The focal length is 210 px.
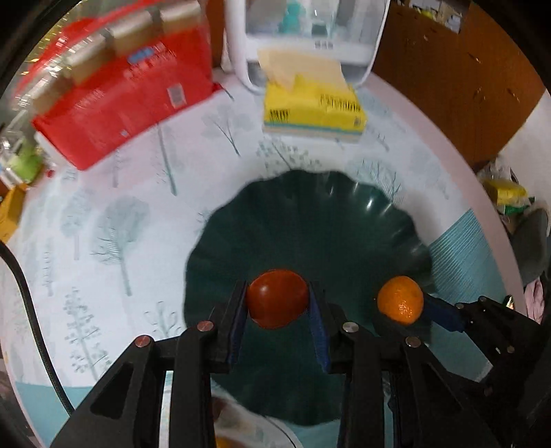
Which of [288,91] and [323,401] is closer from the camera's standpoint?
[323,401]

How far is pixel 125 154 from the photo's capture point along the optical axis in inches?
9.70

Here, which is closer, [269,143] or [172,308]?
[172,308]

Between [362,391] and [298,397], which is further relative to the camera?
[298,397]

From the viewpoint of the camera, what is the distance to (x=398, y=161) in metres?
0.257

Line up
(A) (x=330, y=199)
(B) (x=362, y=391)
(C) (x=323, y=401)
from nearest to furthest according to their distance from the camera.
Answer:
(B) (x=362, y=391) < (C) (x=323, y=401) < (A) (x=330, y=199)

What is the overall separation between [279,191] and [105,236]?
0.213 meters

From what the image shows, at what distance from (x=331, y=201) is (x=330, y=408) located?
0.644 ft

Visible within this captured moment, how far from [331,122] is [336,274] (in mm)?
185

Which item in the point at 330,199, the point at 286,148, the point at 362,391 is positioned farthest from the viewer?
the point at 286,148

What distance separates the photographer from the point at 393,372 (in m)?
0.058

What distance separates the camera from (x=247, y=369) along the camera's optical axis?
14.6cm

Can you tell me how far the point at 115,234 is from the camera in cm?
19.8

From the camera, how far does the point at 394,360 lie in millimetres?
58

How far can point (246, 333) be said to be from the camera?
0.540ft

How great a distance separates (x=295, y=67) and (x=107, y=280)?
0.341m

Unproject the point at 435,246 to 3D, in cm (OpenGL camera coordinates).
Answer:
(20.2, -1.6, -20.8)

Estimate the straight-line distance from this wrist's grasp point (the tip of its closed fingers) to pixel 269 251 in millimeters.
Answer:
66

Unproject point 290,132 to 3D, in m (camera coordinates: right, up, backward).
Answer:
(0.022, 0.132, -0.256)

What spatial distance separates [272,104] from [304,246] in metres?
0.171

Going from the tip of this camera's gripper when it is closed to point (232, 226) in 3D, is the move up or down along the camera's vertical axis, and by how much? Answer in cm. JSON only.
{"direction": "up", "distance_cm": 4.1}

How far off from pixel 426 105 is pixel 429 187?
157.5 cm

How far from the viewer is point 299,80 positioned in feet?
0.666

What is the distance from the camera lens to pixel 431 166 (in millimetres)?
260

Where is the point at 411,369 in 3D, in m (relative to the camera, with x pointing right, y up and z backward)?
(0.044, -0.044, -0.047)

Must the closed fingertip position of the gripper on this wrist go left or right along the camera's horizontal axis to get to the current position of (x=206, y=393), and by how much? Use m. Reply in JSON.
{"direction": "left", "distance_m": 0.019}

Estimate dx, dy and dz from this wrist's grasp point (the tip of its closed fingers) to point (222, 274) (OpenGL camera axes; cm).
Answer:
(-4.5, 0.0, -4.7)
